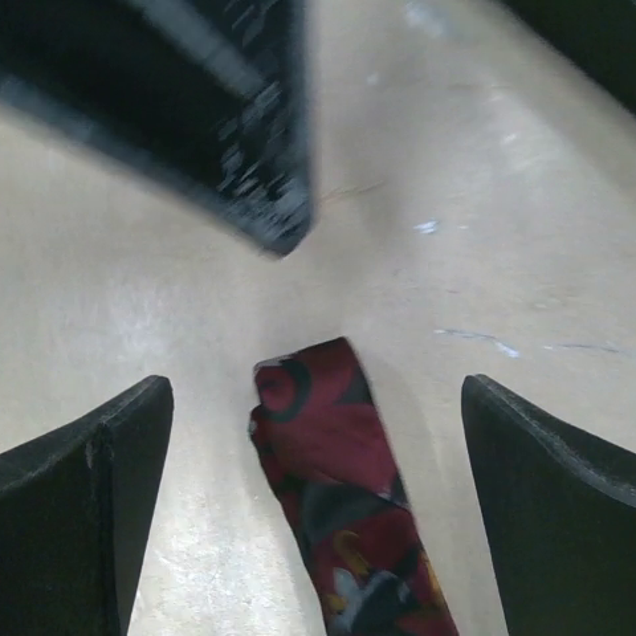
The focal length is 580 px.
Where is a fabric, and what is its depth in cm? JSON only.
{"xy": [317, 431], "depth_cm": 16.6}
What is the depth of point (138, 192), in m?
0.228
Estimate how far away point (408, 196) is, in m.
0.218
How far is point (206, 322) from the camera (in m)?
0.218
